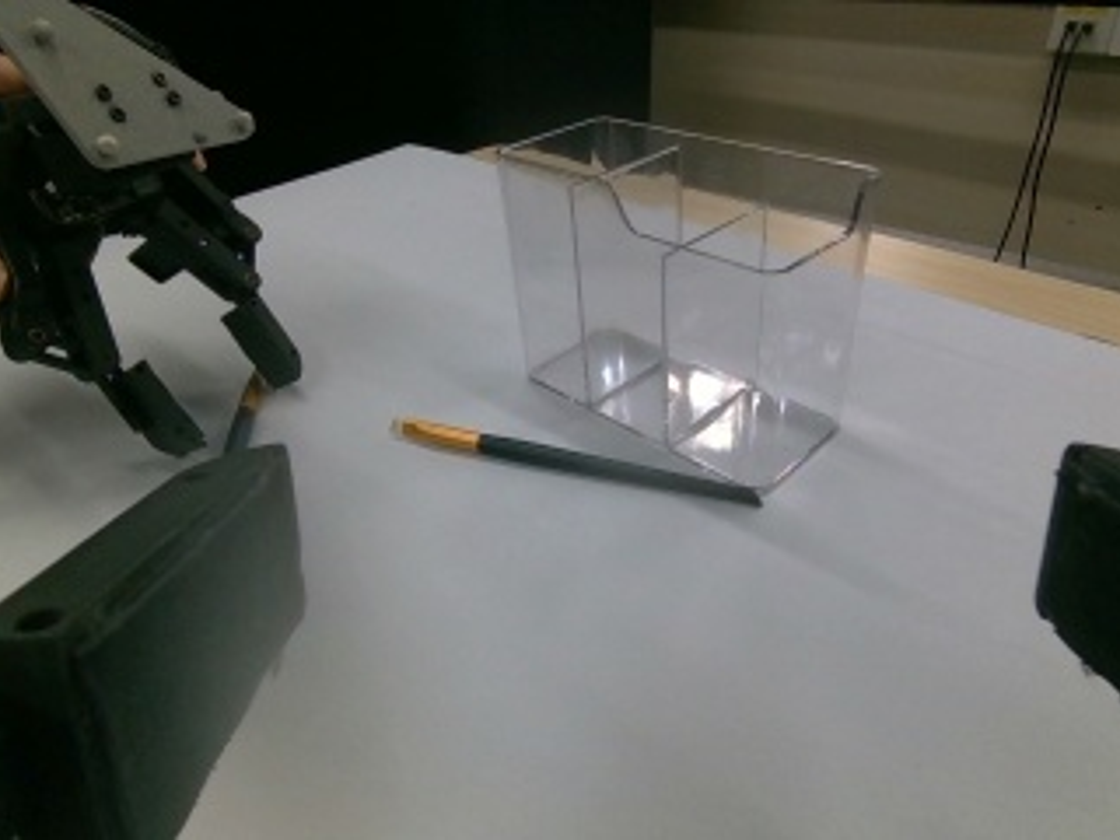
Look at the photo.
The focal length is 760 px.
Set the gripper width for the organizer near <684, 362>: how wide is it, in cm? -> 13.2 cm, roughly.
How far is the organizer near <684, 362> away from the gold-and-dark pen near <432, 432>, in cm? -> Close to 10.6 cm.
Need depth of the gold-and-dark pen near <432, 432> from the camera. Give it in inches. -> Looks like 11.9 in.
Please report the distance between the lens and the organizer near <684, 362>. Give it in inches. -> 10.3 in.
